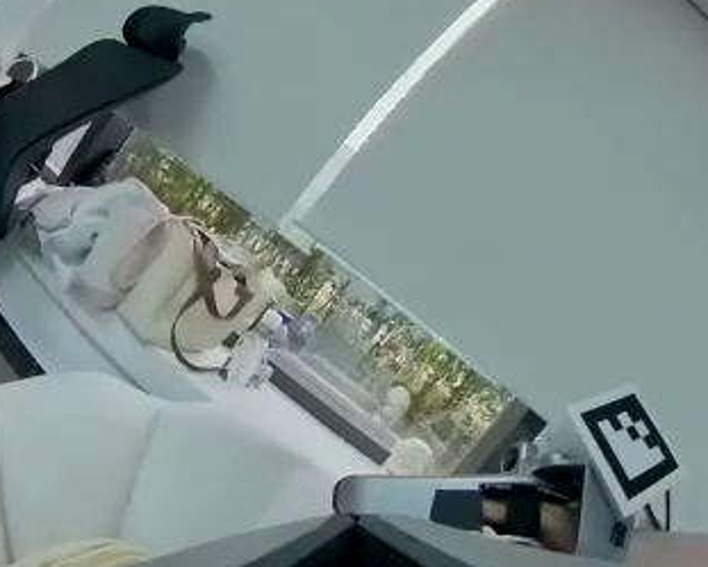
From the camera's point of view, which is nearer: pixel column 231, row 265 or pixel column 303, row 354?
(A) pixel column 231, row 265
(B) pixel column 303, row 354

(A)

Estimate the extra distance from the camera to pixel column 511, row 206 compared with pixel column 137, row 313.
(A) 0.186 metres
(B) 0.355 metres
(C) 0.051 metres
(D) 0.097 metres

(A)

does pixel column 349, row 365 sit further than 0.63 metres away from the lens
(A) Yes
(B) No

(A)

